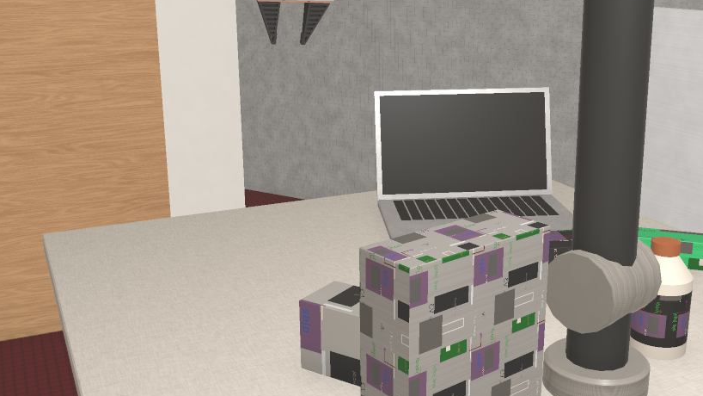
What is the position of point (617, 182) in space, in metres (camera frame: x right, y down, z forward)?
(0.246, -0.014, 0.780)

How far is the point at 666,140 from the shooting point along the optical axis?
5.281 ft

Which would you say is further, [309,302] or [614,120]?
[309,302]

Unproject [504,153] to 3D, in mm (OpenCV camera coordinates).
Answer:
(274, -79, 1504)

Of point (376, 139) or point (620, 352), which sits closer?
point (620, 352)

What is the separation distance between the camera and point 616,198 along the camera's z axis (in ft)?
2.57

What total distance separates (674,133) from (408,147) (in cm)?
51.9

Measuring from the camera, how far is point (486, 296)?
0.71m

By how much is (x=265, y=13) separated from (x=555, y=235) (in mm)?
482

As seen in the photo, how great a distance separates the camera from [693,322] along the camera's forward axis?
3.342ft

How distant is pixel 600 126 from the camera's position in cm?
77.0

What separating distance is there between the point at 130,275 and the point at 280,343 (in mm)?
317

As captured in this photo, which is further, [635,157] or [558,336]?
[558,336]

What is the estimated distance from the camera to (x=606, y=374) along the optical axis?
82.4cm

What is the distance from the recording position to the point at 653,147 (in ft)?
5.39

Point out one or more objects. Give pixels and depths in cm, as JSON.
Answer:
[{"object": "bottle", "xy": [668, 309], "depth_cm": 91.0}, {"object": "laptop", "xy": [464, 157], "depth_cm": 149.9}]

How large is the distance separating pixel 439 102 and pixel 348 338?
716 mm

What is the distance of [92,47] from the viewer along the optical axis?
2.71 metres
